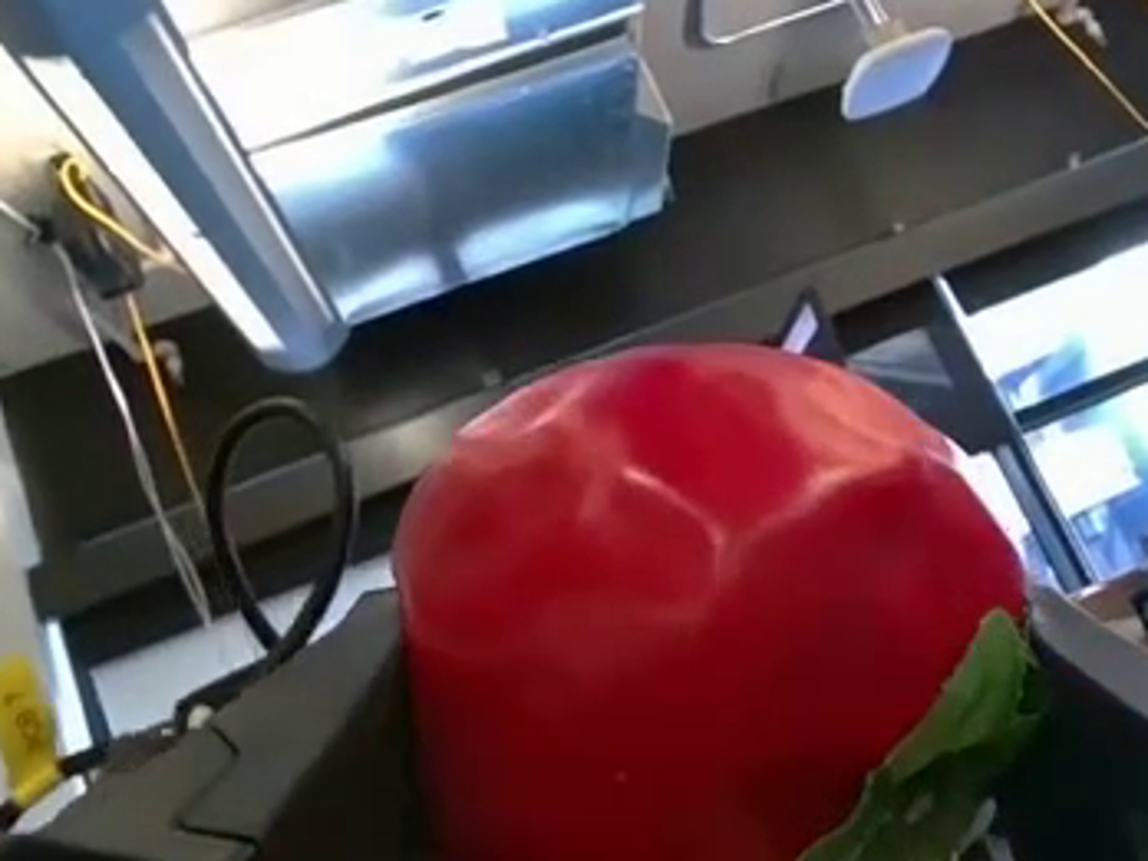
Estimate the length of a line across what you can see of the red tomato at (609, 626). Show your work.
Actual size ≈ 4.8 cm
Edge pixels: (411, 502), (858, 783)
Size in pixels = √((858 − 411)² + (783 − 502)²) = 528 px
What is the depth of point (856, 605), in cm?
8.6
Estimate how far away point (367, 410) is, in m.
3.541
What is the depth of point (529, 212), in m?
3.454
